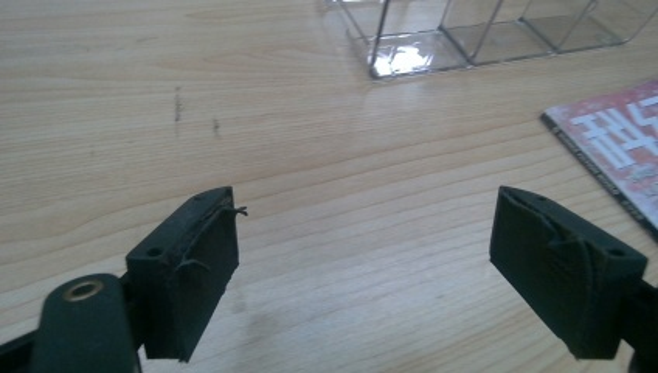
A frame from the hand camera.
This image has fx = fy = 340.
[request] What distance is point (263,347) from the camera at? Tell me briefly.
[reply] From the lens, point (263,347) is about 13.4 centimeters away.
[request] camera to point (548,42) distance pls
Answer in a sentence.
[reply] The distance from the camera to point (548,42) comes out to 27.0 centimeters.
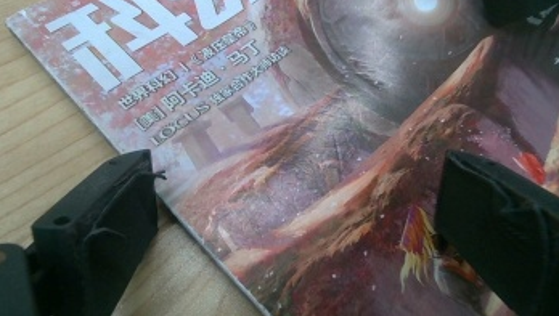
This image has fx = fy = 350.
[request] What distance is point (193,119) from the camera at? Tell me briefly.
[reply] From the lens, point (193,119) is about 11.1 centimeters away.
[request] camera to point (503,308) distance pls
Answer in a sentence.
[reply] The distance from the camera to point (503,308) comes out to 9.0 centimeters.
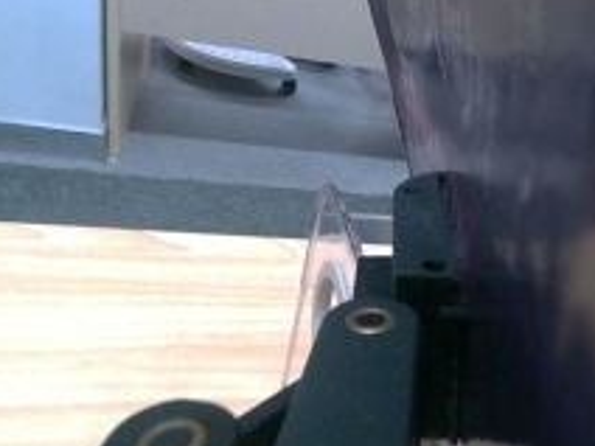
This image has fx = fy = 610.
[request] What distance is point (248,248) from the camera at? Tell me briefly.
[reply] From the lens, point (248,248) is about 42.0 centimeters away.
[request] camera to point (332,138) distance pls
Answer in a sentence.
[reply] The distance from the camera to point (332,138) comes out to 179.7 centimeters.
